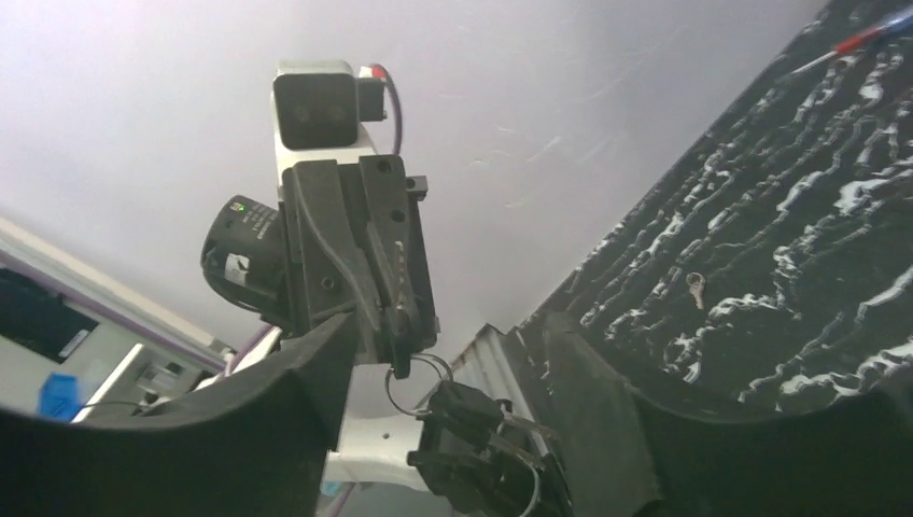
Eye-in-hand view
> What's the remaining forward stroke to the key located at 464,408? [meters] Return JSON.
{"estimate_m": 0.100}
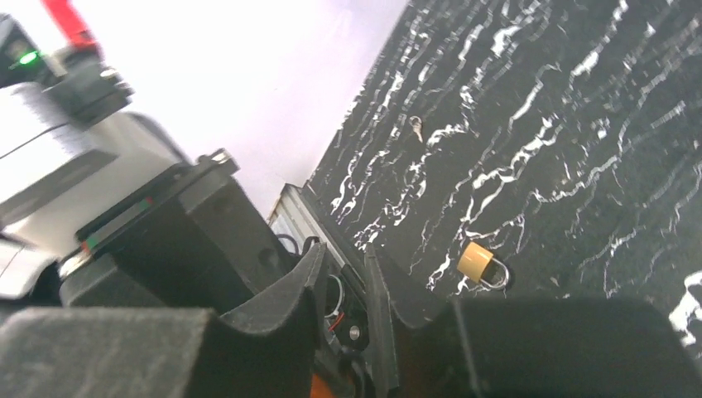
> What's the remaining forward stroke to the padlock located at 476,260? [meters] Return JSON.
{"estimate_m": 0.119}
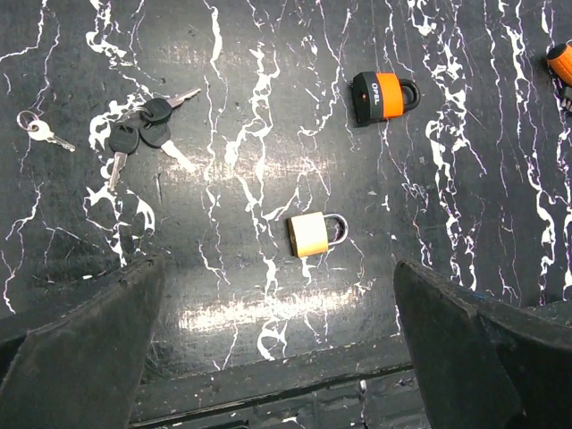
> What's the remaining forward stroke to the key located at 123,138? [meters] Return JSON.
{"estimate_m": 0.163}
